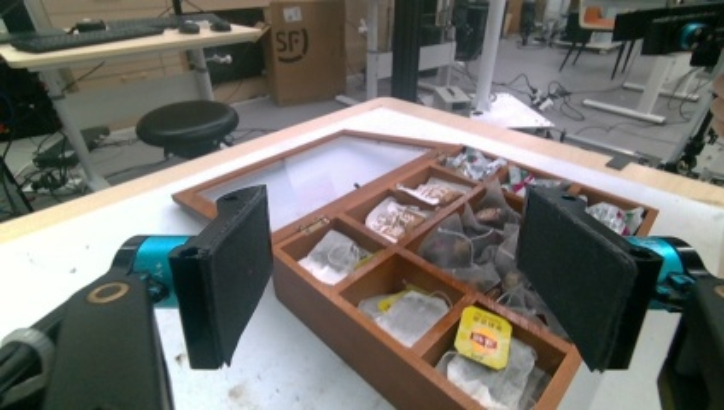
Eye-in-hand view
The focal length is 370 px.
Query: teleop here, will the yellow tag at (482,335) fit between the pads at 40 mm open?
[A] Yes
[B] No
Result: [A] Yes
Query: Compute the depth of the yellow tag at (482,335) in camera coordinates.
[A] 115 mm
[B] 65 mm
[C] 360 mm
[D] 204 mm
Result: [D] 204 mm
